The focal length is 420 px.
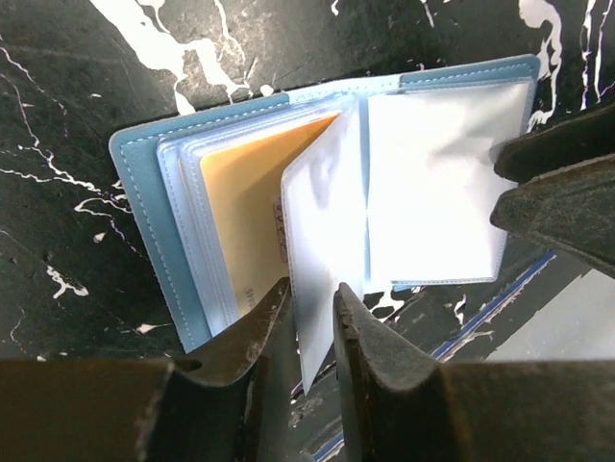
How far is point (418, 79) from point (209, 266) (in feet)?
0.334

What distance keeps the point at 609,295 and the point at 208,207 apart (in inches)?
16.60

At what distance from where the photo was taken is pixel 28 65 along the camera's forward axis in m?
0.106

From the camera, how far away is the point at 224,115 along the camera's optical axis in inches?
5.26

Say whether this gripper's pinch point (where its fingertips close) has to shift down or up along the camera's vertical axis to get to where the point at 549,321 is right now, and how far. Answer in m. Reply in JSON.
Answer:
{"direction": "down", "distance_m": 0.059}

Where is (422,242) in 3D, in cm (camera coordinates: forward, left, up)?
(18.3, -5.1, -0.5)

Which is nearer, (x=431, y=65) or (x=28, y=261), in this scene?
(x=28, y=261)

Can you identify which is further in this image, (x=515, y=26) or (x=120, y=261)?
(x=515, y=26)

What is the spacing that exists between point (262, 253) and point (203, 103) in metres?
0.056

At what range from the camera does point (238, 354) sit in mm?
80

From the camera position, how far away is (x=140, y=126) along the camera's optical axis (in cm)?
12.4

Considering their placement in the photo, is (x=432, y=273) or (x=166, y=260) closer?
(x=166, y=260)

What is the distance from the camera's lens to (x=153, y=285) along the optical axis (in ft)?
0.499

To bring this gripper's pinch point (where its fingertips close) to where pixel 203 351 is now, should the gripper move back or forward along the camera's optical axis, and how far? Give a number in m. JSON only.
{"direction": "back", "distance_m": 0.066}

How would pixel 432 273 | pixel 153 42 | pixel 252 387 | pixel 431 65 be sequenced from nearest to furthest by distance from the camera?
pixel 252 387, pixel 153 42, pixel 431 65, pixel 432 273

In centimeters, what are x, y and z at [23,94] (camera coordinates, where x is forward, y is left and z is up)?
(10.9, 7.3, 3.5)

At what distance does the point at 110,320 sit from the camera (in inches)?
5.92

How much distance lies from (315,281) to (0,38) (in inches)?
4.35

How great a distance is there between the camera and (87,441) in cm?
3.0

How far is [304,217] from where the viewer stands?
134mm

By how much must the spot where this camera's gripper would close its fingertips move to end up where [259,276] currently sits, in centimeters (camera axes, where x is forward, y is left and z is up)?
(1.0, 2.0, 0.2)

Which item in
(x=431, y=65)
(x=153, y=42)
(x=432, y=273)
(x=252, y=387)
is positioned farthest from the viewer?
(x=432, y=273)

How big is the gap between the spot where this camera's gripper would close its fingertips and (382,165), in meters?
0.055

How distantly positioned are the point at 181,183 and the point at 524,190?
0.106 m

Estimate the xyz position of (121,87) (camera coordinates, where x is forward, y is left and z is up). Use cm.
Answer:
(11.8, 5.2, 4.1)

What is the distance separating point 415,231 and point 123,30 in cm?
13.0

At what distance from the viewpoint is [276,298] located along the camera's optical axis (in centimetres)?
11.9
